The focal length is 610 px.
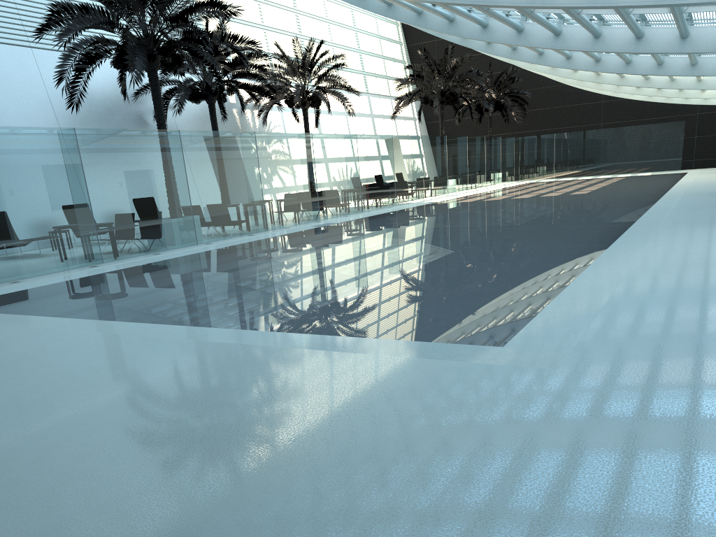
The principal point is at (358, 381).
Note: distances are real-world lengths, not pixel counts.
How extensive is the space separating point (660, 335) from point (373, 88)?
1418 inches

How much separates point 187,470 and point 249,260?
906 centimetres

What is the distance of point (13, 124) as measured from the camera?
17547 millimetres

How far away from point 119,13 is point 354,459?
14452 mm

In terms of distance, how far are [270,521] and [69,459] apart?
58.1 inches

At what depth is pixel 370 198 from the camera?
22.5 metres

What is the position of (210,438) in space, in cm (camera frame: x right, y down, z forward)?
(-86, 33, 354)

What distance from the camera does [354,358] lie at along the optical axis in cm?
484

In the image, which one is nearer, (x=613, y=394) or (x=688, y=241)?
(x=613, y=394)

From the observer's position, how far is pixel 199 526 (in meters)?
2.63

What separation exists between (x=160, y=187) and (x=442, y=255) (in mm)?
7362

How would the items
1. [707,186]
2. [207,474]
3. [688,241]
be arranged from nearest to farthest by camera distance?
[207,474]
[688,241]
[707,186]

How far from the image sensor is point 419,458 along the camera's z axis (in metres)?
3.09

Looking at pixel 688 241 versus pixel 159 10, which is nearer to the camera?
pixel 688 241

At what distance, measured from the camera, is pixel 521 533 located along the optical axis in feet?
7.88

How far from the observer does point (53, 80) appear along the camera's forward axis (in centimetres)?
1877

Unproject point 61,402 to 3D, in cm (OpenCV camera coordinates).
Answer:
(-213, 15, 438)

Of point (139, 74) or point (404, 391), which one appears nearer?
point (404, 391)

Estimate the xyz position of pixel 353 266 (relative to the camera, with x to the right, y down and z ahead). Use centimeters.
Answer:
(-7, -186, 985)

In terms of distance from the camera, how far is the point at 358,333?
5763 millimetres

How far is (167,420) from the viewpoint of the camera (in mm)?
3870

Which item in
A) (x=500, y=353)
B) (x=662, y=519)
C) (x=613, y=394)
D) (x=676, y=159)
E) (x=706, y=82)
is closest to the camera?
(x=662, y=519)

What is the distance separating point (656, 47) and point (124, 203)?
12.7 metres
